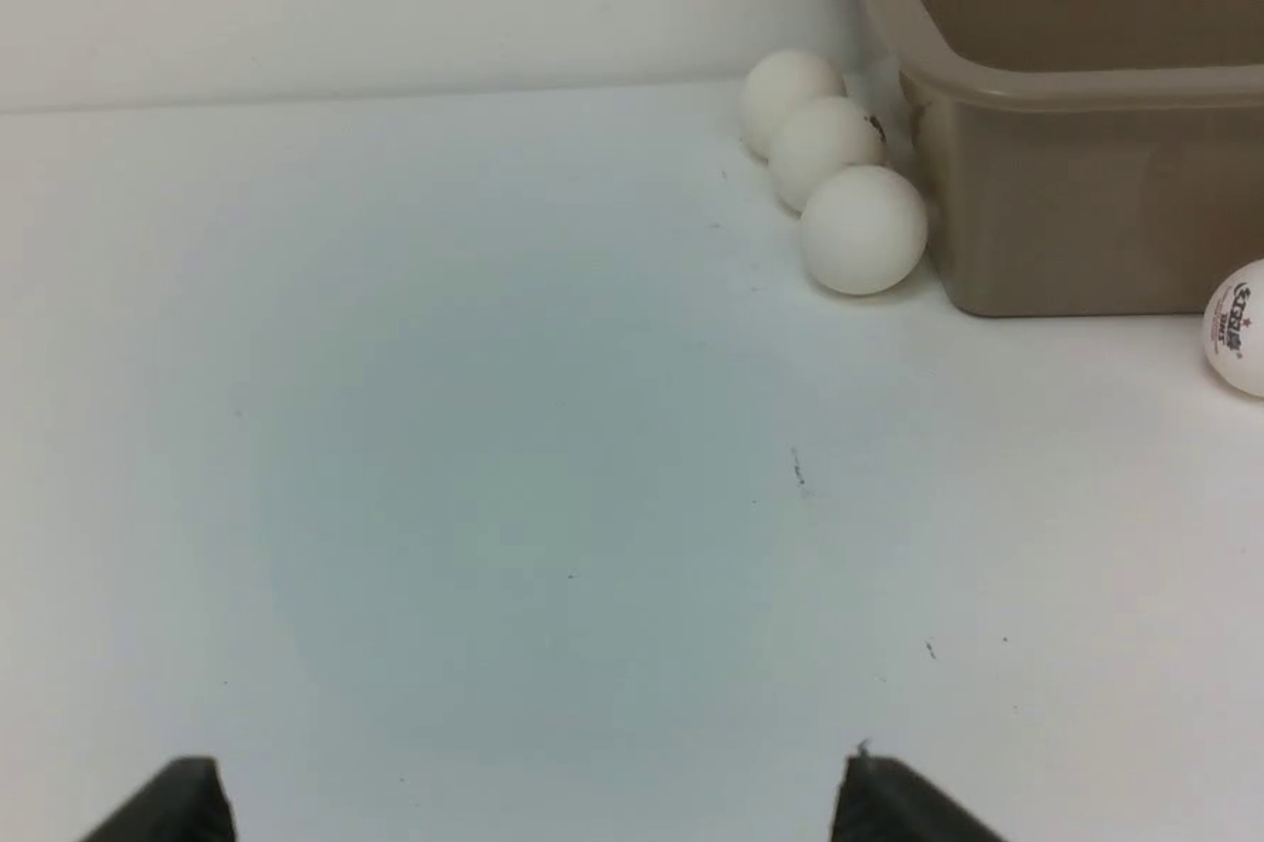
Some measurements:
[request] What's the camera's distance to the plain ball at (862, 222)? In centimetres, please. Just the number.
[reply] 42.2
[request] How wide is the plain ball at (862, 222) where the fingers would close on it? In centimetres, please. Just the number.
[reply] 4.0
